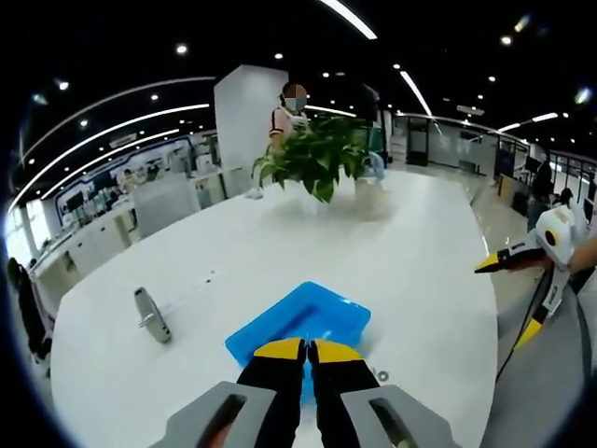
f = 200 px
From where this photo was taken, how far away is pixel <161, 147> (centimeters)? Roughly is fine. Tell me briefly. Pixel <161, 147> is at a depth of 351 cm.
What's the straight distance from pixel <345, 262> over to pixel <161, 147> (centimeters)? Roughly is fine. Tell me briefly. Pixel <345, 262> and pixel <161, 147> are 547 cm apart.
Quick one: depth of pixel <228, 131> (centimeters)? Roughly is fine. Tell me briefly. Seen from the camera, pixel <228, 131> lies at a depth of 283 cm.
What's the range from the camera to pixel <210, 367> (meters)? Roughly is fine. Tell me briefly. Seen from the camera, pixel <210, 367> lies at a depth of 0.23 m.
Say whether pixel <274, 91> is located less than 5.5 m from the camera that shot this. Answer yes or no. Yes
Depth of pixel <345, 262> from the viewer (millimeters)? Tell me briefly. The distance from the camera to pixel <345, 262> is 440 mm.
